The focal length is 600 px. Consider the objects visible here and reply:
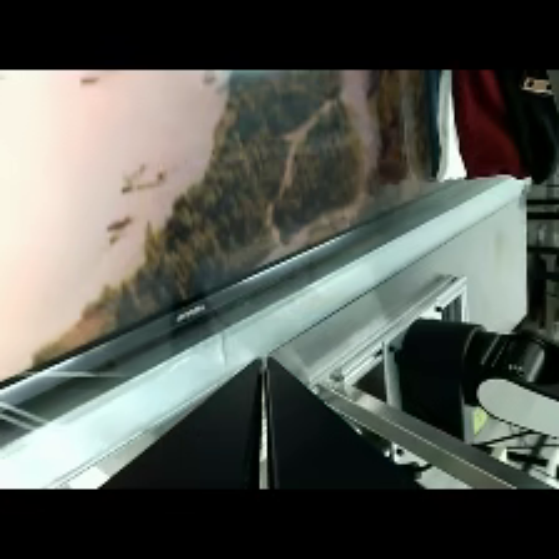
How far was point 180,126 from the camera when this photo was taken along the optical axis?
44.2 cm

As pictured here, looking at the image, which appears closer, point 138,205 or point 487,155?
point 138,205

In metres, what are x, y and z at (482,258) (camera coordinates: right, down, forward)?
(0.340, -0.047, 0.916)

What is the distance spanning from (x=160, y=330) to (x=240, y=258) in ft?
0.34

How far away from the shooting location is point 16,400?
14.05 inches

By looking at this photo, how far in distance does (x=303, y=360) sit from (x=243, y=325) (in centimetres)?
8.7

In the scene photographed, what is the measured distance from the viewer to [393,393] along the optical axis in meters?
0.66

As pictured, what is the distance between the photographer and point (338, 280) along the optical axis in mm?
600

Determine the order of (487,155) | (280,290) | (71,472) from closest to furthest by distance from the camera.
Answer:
(71,472)
(280,290)
(487,155)

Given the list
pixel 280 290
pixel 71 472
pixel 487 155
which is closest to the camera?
pixel 71 472

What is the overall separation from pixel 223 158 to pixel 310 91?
14.0cm

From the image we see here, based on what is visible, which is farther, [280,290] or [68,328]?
[280,290]

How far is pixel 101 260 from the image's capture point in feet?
1.30

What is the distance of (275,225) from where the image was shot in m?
0.54

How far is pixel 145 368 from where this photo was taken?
1.410ft

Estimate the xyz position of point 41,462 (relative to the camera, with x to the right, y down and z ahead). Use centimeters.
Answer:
(-13.3, 10.6, 36.3)

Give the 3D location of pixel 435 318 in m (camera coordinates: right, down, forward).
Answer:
(0.214, 0.036, 0.734)

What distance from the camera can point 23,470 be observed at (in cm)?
35.4

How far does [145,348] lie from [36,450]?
4.08 inches

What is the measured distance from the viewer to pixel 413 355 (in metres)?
0.65

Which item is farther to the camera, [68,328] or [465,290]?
[465,290]

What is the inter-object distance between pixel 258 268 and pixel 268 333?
0.06 meters

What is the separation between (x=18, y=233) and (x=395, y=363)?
1.423 feet
